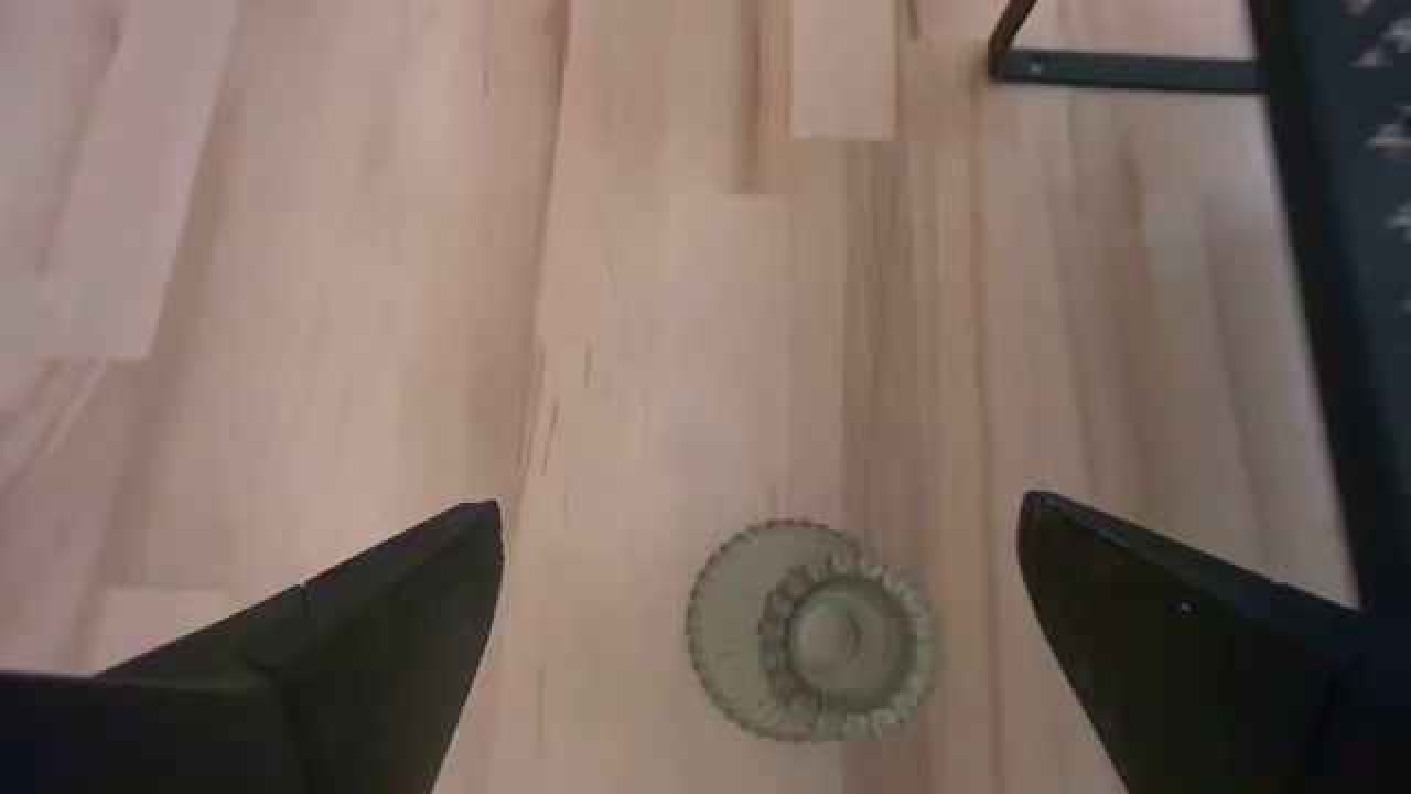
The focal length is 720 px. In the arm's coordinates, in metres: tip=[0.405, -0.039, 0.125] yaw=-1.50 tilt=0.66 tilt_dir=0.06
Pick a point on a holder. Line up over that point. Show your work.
Holder: at (810, 631)
Going straight down, the gripper lands at: (730, 577)
Error right in the image ≈ 0.013 m
Error up in the image ≈ -0.016 m
Image right, in the arm's axes = (cos(yaw), sin(yaw)) = (cos(-1.50), sin(-1.50)) = (0.071, -0.997)
Image up, in the arm's axes = (-sin(yaw), cos(yaw)) = (0.997, 0.071)
Move = error right × image right + error up × image up = 0.013 × (0.071, -0.997) + (-0.016) × (0.997, 0.071) = (-0.015, -0.014) m
New position = tip + move = (0.405, -0.039) + (-0.015, -0.014) = (0.390, -0.053) m
Length of the move = √((-0.015)² + (-0.014)²) = 0.021 m
Already lined up (within 0.02 m)? 0.021 ≥ 0.02, so no
